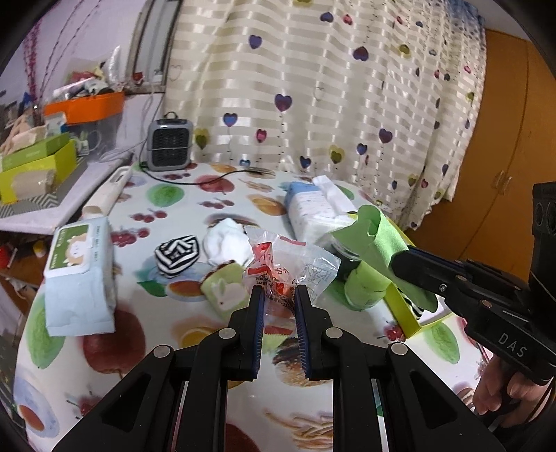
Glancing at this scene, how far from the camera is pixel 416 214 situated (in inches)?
38.58

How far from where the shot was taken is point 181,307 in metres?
0.222

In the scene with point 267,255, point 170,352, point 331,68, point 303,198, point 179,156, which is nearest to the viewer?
point 170,352

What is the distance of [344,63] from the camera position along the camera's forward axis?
536 mm

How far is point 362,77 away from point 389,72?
16.6cm

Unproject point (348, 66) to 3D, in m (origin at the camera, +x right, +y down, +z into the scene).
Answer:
(0.249, -0.593, 0.545)

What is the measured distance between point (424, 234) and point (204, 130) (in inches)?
47.10

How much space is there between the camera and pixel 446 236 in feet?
2.872

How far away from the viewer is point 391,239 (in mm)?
122

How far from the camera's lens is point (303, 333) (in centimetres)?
8.1

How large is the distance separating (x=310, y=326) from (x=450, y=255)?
46.31 inches

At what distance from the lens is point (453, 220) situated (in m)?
0.836

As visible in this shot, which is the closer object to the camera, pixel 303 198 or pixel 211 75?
pixel 303 198

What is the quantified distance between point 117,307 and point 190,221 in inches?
7.72

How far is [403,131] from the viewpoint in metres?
0.742

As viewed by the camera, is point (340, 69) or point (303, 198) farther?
point (340, 69)

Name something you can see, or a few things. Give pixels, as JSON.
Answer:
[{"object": "crinkly clear packet", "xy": [285, 264]}]

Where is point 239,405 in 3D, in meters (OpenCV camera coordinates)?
(-0.035, 0.158, 0.153)
